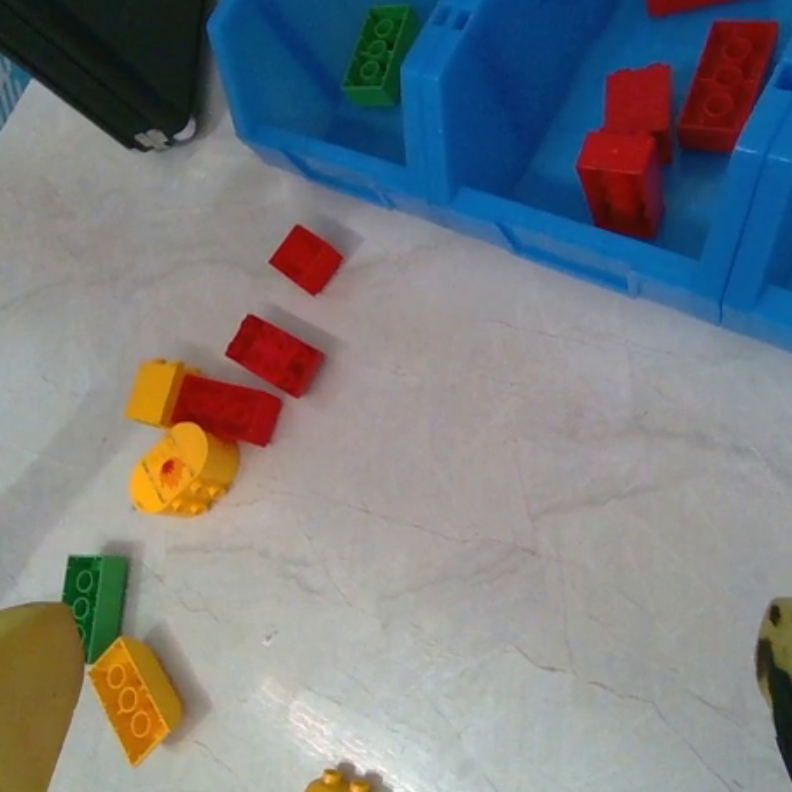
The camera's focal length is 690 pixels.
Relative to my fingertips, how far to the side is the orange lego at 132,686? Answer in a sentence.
I need to move sideways to line up with the orange lego at 132,686, and the move is 0.159 metres to the left.

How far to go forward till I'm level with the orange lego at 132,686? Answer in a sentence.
The forward offset of the orange lego at 132,686 from the gripper's fingertips along the approach axis is 0.203 metres.

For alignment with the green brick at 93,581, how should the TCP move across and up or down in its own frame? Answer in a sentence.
The sideways and vertical offset from the gripper's axis to the green brick at 93,581 is 0.196 metres to the left and 0.226 metres down.

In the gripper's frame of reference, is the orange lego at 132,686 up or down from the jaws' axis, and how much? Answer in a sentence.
On the wrist cam picture, the orange lego at 132,686 is away from where the fingers aim, vertically, by 0.257 metres down.

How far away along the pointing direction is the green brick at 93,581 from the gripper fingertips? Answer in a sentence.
The forward offset of the green brick at 93,581 from the gripper's fingertips along the approach axis is 0.254 metres.

